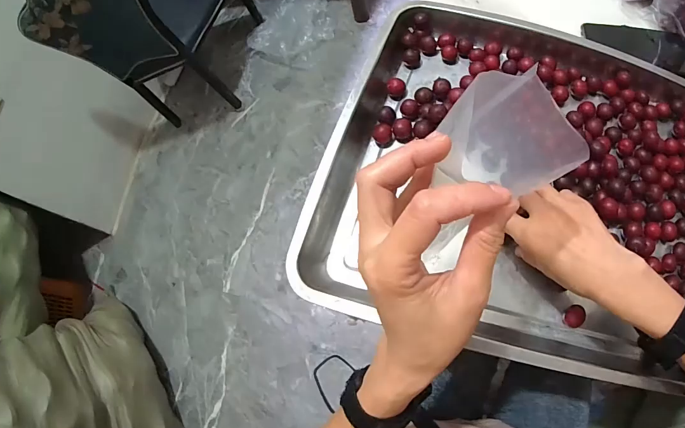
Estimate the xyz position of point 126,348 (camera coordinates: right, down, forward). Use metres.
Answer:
(-0.756, 0.406, 1.113)

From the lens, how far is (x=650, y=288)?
0.735ft

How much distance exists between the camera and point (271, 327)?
1326 mm

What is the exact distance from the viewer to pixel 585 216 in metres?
0.278

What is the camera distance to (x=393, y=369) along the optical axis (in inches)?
8.79

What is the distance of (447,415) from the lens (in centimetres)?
48.5

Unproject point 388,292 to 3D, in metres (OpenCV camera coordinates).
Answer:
(0.022, 0.038, 0.188)

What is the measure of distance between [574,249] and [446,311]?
15.3 centimetres

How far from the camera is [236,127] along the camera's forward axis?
63.65 inches

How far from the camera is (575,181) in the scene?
1.184ft

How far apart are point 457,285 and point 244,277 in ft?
4.235

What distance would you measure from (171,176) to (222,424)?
1002 millimetres

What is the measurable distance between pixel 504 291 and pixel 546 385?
196mm

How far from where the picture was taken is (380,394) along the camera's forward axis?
0.234 meters

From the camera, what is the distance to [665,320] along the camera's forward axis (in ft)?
0.694

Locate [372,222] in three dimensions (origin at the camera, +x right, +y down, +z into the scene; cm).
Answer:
(1.6, 0.4, 20.5)

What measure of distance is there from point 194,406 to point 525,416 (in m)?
1.259
